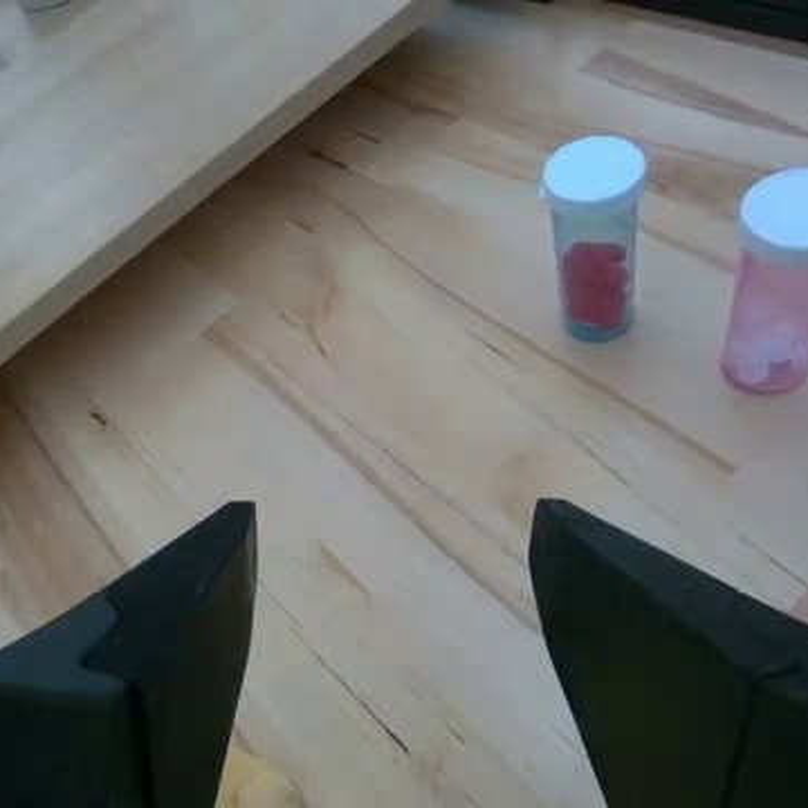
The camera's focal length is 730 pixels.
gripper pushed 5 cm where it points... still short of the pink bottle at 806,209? Yes.
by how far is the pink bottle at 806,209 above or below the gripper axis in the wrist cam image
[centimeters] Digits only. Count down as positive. -3.9
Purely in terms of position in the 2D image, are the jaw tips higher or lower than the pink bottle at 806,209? Lower.
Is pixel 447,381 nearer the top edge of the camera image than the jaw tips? Yes.
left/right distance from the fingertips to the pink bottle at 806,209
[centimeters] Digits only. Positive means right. 10.1
